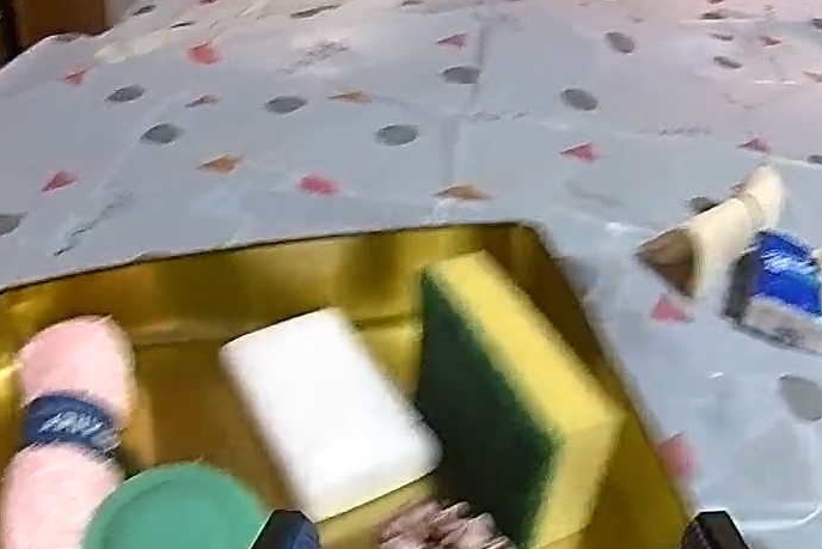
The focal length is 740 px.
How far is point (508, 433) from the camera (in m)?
0.25
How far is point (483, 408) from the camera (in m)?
0.26
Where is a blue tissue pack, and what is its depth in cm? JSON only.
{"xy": [786, 300], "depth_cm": 37.5}
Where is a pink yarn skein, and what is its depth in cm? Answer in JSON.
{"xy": [68, 459], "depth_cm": 24.4}
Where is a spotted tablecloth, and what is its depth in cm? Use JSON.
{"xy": [394, 89], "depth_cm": 56.1}
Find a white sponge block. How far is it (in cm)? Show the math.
Pixel: (327, 409)
Opposite edges: (264, 443), (386, 377)
Span in pixels = √((386 - 264)² + (443 - 377)²) = 139 px
Physical span ≈ 5.8 cm
Distance from the camera = focal length · physical span / span in pixels = 740 · 5.8 / 139 = 30.9 cm
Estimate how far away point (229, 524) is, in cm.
24.2
